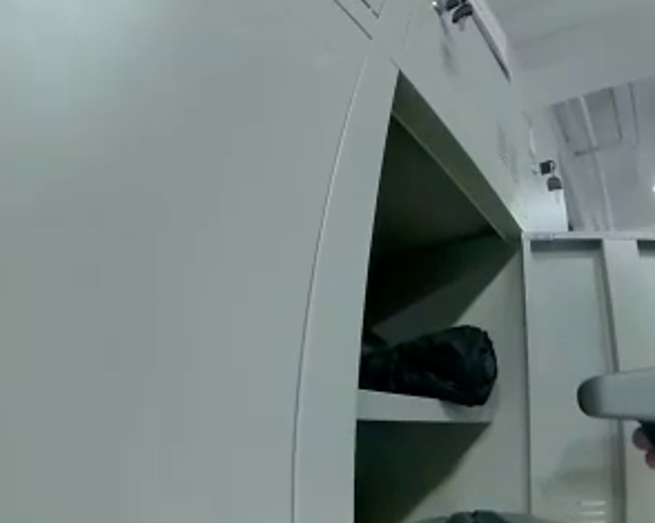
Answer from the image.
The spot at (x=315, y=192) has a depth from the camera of 15.5 centimetres.
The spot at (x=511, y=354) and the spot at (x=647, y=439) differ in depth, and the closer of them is the spot at (x=647, y=439).
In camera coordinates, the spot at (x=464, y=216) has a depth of 38.3 centimetres.
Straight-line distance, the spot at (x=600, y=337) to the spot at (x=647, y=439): 20.2 centimetres.
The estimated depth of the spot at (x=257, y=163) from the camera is 13.9 centimetres.
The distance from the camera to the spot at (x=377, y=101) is 20.5 centimetres.
